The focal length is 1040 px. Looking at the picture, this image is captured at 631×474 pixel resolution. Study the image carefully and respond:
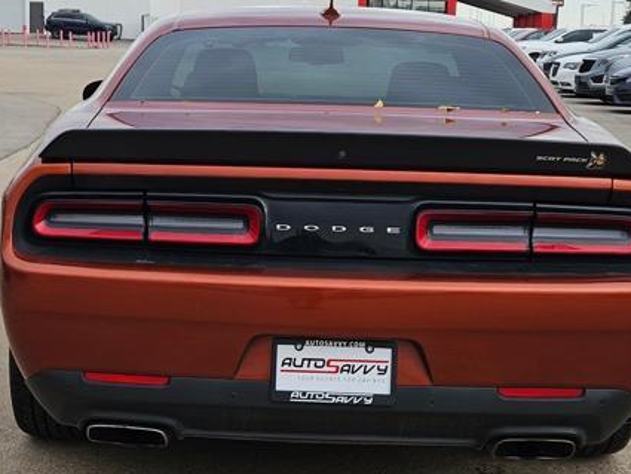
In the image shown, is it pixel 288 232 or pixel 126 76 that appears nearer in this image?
pixel 288 232

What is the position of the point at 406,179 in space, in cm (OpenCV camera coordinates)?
(24, -16, 280)

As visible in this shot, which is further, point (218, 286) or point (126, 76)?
point (126, 76)

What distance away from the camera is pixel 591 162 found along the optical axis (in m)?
2.84

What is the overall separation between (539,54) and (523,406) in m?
26.5

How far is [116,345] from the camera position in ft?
9.26

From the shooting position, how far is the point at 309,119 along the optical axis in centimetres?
308

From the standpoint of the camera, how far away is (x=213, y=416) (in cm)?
287

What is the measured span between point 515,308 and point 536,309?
57 mm

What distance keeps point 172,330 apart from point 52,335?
13.7 inches

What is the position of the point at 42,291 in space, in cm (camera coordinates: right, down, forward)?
(-75, 15, 281)

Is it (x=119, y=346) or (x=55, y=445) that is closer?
(x=119, y=346)

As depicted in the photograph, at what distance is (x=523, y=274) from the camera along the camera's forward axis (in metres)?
2.83

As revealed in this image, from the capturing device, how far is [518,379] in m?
2.86

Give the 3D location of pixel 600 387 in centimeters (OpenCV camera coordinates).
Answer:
(79, 42, 291)

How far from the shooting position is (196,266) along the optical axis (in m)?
2.80

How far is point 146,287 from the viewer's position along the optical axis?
2.76m

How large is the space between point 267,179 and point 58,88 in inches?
773

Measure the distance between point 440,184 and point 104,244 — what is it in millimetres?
932

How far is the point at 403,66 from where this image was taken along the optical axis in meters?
3.87

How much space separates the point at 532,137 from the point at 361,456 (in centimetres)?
140
